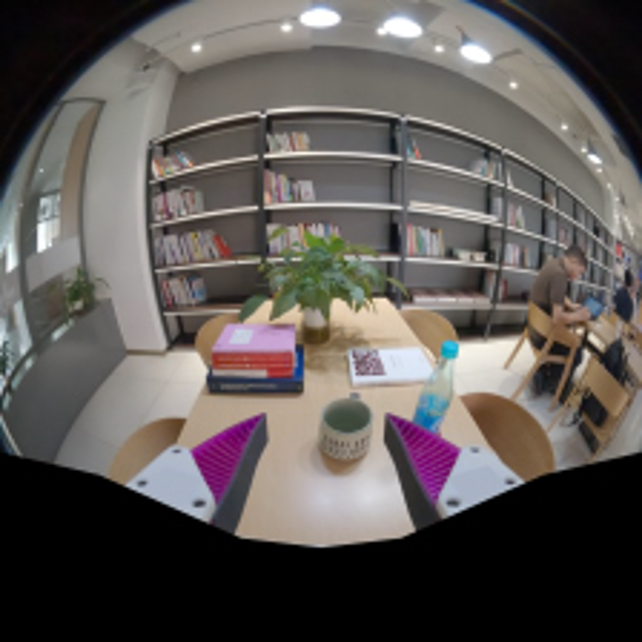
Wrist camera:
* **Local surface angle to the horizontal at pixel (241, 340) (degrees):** 1
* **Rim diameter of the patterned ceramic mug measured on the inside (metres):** 0.088
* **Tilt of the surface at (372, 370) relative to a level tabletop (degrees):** 2
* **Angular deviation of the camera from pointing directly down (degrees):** 66
